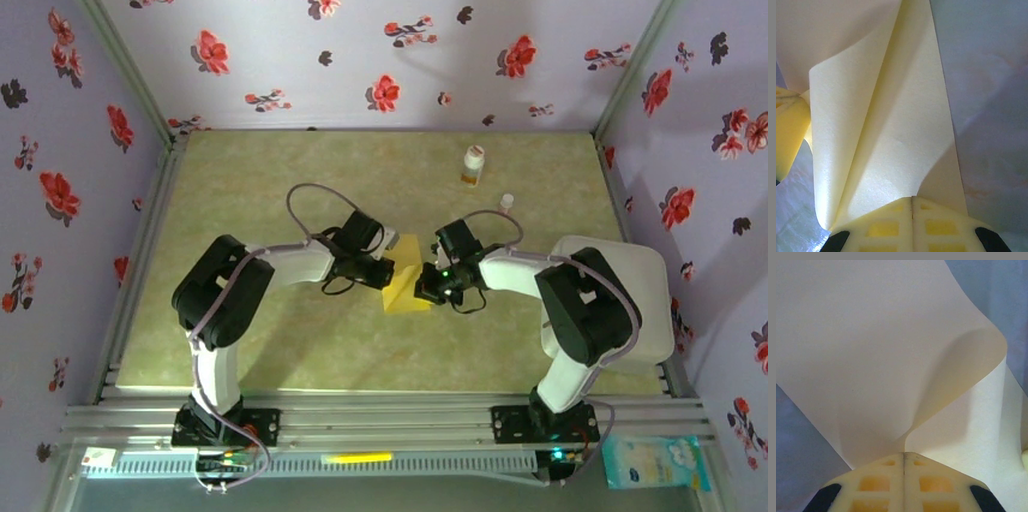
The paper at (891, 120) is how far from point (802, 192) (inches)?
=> about 5.0 inches
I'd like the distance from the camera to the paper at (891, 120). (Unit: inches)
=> about 3.4 inches
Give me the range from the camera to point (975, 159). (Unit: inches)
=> about 2.7 inches
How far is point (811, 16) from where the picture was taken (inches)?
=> about 3.6 inches
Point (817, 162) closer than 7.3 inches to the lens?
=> yes
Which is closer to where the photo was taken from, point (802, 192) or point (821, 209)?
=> point (821, 209)
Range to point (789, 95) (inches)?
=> about 4.2 inches
